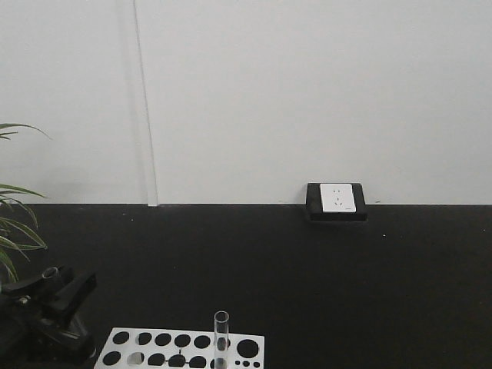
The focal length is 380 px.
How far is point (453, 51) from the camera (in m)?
0.901
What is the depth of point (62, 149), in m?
1.025
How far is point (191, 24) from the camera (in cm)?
88.2
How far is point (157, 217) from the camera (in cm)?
101.6
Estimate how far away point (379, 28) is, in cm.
88.7
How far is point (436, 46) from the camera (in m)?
0.901
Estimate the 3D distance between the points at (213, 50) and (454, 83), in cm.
59.9
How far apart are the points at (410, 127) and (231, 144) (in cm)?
47.1
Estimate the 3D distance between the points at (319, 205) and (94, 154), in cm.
62.4
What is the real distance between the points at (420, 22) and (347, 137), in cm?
31.1
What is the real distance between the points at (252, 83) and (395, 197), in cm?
51.6
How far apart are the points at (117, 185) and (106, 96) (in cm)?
24.9
